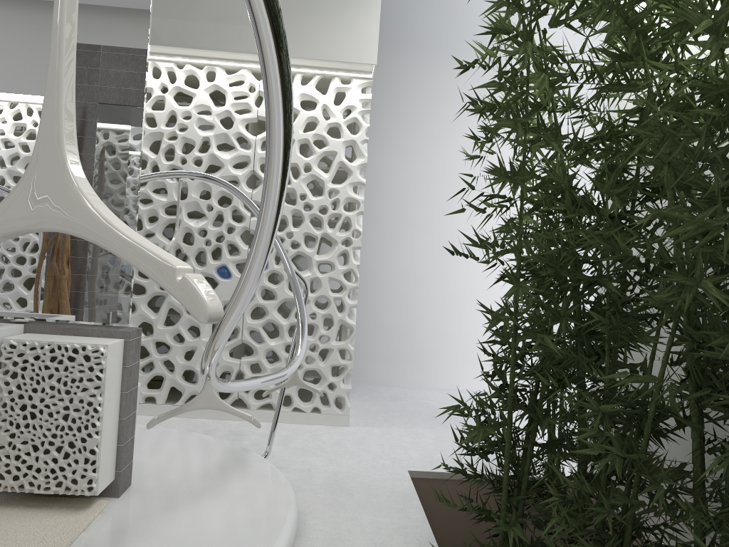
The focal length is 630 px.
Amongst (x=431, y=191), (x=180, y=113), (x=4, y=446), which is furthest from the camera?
(x=431, y=191)

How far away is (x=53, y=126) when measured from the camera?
62cm

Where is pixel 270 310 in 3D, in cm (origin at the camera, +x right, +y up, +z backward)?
(-83, -33, -560)

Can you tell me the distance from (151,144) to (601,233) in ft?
15.9

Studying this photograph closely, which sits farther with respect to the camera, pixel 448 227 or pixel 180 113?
pixel 448 227

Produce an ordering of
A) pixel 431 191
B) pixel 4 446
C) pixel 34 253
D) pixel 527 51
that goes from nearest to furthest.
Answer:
pixel 527 51 → pixel 4 446 → pixel 34 253 → pixel 431 191

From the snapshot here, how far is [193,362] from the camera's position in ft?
18.2

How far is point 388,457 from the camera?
4767 millimetres

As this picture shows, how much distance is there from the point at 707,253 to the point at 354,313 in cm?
388

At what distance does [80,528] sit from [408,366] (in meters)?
5.48

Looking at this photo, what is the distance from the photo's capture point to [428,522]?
356cm

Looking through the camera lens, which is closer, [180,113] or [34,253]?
[34,253]

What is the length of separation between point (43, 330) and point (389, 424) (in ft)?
11.3

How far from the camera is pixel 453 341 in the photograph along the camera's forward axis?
7.98 meters

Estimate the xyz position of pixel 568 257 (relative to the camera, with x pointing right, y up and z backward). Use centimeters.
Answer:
(95, 7, -295)

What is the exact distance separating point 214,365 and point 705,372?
1.76 metres

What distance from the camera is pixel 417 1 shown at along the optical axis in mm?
7947

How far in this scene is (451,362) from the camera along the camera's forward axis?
7988 millimetres

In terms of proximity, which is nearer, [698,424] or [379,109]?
[698,424]

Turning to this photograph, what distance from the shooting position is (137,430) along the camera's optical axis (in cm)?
448

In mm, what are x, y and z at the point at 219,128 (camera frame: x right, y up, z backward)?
(-1277, 1277, -5566)

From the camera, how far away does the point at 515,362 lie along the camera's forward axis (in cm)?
295

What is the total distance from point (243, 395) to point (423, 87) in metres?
4.55
